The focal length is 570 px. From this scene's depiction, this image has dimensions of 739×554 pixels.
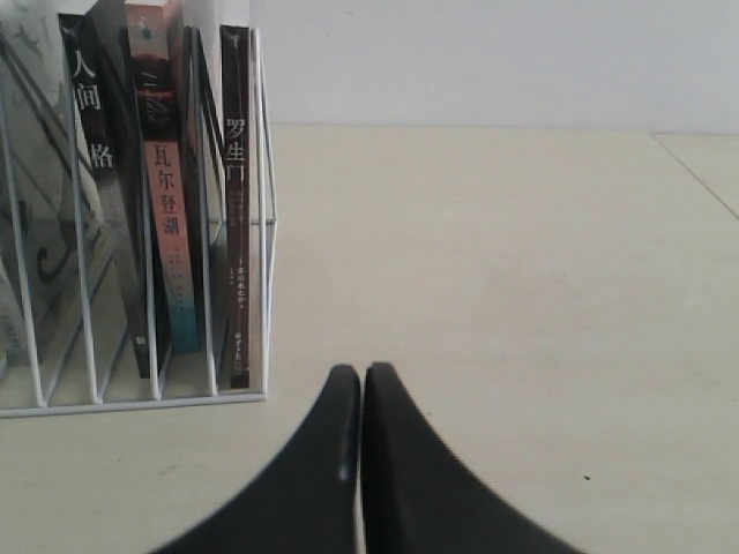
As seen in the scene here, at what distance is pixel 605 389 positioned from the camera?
358 millimetres

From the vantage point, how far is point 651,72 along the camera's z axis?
63.8cm

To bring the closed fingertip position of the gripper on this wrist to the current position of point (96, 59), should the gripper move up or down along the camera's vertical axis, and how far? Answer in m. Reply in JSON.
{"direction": "up", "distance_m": 0.114}

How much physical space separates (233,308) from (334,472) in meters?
0.256

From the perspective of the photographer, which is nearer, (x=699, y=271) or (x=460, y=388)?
(x=460, y=388)

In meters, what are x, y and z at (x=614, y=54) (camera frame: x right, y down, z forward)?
(0.269, -0.215, 0.625)

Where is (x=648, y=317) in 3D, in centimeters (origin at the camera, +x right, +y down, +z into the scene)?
(20.2, 4.7, 41.2)

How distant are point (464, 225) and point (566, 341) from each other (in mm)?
149

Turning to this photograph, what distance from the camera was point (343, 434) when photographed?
87 millimetres

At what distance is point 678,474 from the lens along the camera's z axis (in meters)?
0.311

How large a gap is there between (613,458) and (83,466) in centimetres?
28.6

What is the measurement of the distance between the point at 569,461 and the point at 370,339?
14.1cm

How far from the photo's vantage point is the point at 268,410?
33.5 cm

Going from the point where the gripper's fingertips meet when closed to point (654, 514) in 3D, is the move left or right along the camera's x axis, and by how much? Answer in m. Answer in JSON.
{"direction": "right", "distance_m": 0.146}

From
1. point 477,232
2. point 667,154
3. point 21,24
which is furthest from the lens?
point 667,154

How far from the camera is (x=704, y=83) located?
2.123 feet

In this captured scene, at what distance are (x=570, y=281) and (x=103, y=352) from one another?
33.9cm

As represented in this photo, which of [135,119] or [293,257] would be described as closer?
[135,119]

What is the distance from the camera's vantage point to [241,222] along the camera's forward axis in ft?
0.935

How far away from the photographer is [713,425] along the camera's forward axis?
1.112 feet

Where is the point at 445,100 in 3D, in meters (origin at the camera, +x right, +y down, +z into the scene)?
(0.089, -0.173, 0.652)

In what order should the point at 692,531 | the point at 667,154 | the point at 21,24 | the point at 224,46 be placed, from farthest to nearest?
the point at 667,154 → the point at 21,24 → the point at 692,531 → the point at 224,46

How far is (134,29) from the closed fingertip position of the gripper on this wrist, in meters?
0.207

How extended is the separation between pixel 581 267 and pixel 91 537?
37.5 cm

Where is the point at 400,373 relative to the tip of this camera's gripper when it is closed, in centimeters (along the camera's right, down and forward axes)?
(2.1, 4.5, 24.1)

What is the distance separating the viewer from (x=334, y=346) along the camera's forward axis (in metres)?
0.378

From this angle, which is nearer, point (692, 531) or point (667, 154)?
point (692, 531)
